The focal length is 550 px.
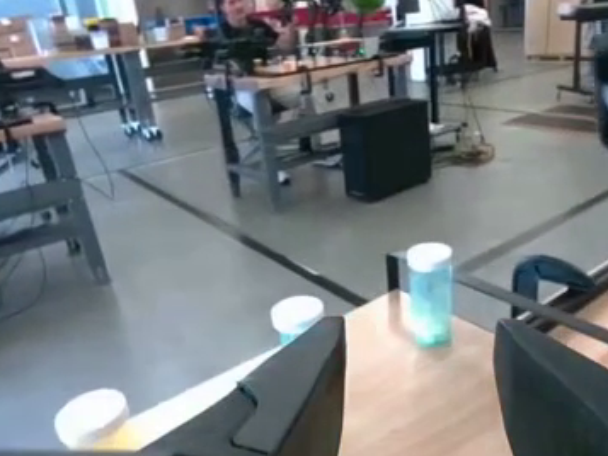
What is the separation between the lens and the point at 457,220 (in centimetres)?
303.1

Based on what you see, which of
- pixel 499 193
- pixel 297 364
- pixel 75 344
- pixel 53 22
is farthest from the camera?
pixel 53 22

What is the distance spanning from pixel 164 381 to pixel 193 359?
149 millimetres

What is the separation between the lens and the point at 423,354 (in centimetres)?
33.6

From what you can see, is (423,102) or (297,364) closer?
(297,364)

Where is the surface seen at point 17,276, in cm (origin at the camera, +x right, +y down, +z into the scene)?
(-150.2, 26.3, 314.6)

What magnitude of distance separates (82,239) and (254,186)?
141.1cm

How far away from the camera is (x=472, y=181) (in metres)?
3.582

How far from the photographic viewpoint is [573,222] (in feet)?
9.052

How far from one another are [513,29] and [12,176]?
4.825m

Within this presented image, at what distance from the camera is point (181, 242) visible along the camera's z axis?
3.302 metres

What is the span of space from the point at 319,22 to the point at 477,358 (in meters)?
3.574

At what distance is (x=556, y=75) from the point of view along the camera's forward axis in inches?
213.88

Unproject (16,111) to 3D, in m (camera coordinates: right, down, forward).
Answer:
(-1.350, -0.551, 2.843)

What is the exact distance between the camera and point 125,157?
4.968 metres

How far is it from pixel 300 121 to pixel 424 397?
3356 mm

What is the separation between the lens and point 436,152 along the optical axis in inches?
167.13

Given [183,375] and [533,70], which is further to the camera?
[533,70]

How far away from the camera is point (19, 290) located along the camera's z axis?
2.990m

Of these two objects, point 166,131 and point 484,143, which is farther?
point 166,131

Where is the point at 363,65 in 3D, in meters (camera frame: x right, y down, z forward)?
(0.385, -1.020, 3.484)

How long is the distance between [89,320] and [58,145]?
847mm

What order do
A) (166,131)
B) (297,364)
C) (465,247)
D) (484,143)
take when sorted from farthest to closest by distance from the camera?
(166,131) → (484,143) → (465,247) → (297,364)
